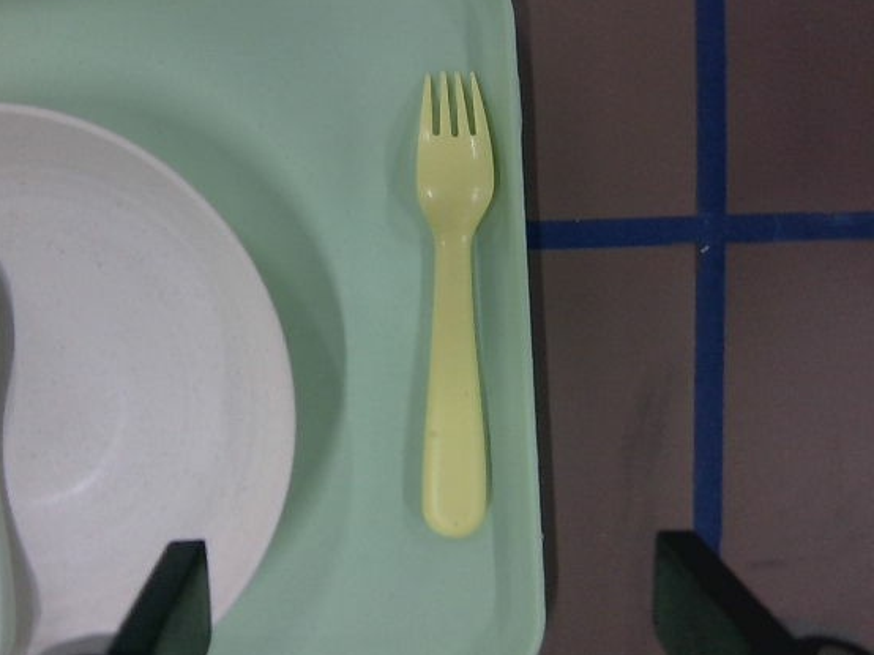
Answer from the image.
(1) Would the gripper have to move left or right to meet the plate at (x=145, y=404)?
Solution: left
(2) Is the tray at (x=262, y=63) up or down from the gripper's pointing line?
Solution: up
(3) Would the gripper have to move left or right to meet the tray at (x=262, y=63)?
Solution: left
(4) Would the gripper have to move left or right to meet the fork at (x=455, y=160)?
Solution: right
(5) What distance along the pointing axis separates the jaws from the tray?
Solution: 10.5 centimeters
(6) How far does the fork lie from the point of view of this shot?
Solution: 24.2 centimeters
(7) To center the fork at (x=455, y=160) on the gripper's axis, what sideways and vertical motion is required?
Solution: 1.5 centimeters right / 9.1 centimeters up
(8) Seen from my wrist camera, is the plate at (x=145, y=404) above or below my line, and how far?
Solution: 0.7 centimeters up
